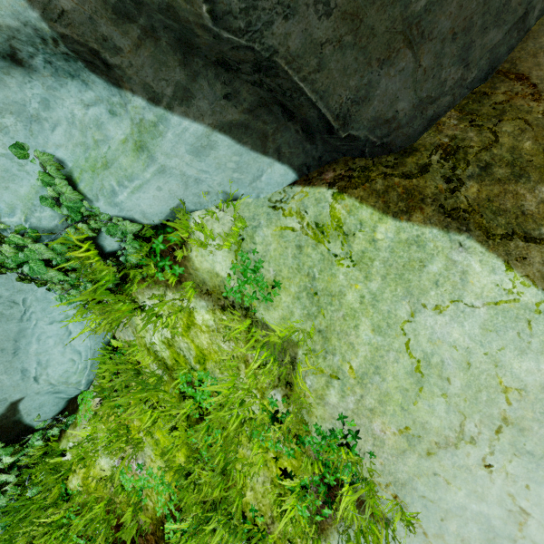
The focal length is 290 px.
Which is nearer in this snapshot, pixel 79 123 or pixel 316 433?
pixel 79 123

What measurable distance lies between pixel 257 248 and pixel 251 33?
1724 millimetres

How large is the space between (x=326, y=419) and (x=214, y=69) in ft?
10.4

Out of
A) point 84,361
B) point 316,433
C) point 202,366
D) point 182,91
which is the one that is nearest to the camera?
point 182,91

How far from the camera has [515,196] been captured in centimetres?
247

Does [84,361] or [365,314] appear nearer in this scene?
[365,314]

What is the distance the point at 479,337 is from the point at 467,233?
899 millimetres

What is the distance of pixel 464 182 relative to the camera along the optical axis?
2542mm

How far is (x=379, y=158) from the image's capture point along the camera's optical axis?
2.71 meters

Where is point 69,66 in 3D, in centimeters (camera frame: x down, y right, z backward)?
(-153, -151, -216)

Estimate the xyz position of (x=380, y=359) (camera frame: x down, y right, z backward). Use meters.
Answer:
(0.81, 1.01, -2.68)

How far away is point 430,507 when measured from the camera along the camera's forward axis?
8.41 feet

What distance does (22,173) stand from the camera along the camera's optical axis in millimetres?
2586

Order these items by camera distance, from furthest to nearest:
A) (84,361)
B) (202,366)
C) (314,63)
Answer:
1. (84,361)
2. (202,366)
3. (314,63)

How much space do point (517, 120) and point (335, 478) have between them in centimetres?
377

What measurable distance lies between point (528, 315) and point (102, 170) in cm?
392

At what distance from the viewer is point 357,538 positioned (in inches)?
107

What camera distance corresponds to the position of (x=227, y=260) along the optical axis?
308 cm

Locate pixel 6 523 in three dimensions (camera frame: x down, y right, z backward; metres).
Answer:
(3.57, -3.76, -4.25)

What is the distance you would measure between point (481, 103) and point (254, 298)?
2892 millimetres

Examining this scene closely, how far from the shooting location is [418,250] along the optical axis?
2606mm

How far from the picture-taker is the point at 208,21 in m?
1.64

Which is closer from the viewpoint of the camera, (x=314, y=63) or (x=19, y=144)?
(x=314, y=63)
